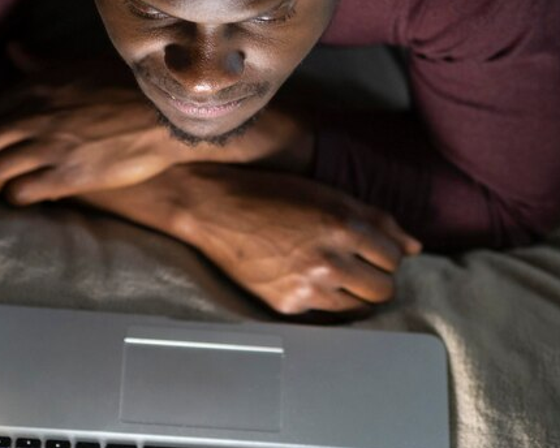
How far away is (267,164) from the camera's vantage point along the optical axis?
50.9 inches

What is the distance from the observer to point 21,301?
1.16 m

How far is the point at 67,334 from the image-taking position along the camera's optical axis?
1.14 m

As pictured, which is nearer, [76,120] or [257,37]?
[257,37]

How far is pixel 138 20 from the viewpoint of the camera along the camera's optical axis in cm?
99

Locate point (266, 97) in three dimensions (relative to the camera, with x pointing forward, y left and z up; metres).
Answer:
(1.10, 0.01, 0.10)

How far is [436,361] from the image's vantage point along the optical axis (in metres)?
1.18

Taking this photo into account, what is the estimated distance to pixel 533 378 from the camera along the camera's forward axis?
119cm

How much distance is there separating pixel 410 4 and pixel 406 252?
0.74ft

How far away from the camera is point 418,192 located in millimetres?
1310

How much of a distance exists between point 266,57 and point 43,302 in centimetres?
30

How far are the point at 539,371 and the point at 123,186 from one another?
0.39 metres

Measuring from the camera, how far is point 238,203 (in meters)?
1.25

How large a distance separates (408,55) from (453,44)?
6.6 inches

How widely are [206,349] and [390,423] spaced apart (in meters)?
0.16

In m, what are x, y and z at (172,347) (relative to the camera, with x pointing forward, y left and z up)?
(1.15, 0.09, -0.10)

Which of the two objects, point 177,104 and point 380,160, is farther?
point 380,160

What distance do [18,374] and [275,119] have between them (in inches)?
13.6

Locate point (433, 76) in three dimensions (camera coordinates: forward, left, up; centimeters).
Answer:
(125, -13, 13)

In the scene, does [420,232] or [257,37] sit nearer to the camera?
[257,37]

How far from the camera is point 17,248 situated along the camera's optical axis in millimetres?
1194
